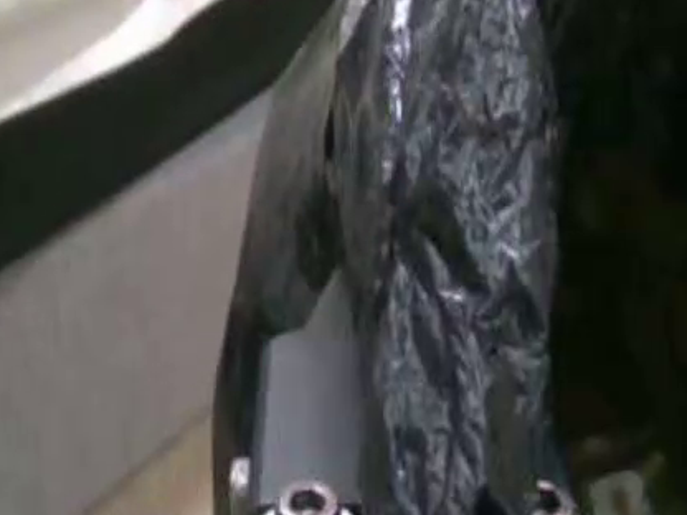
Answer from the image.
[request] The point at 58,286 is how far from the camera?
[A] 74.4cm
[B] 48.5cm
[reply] [B]
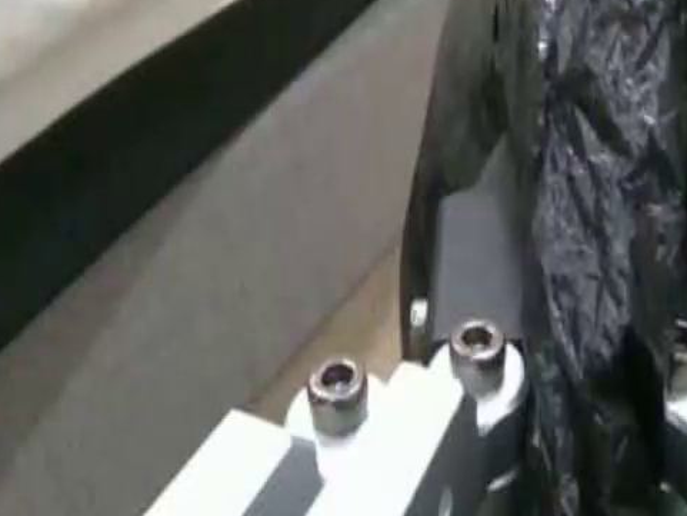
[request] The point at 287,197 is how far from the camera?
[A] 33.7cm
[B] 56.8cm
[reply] [B]
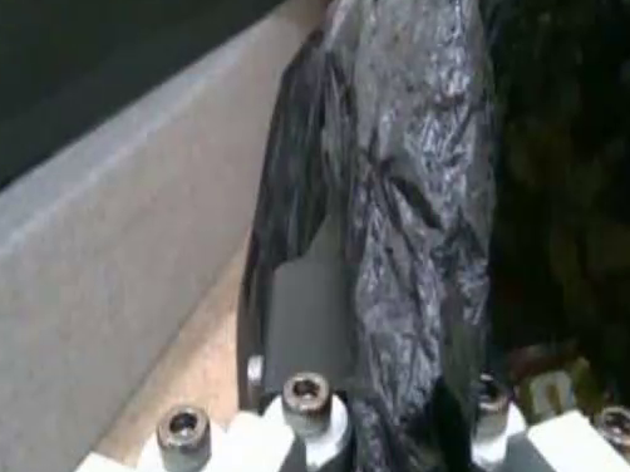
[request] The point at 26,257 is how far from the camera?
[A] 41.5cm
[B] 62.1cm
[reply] [A]
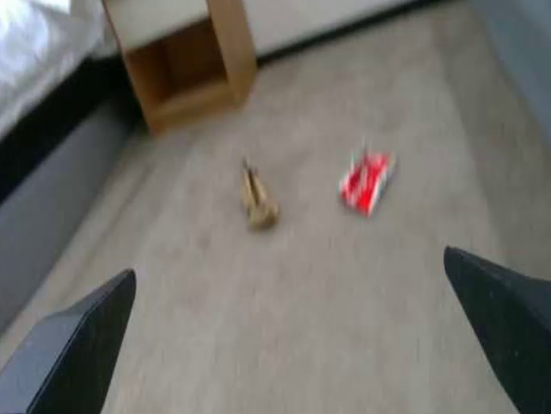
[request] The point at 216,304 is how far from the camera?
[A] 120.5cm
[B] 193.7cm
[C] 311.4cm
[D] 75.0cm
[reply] [D]
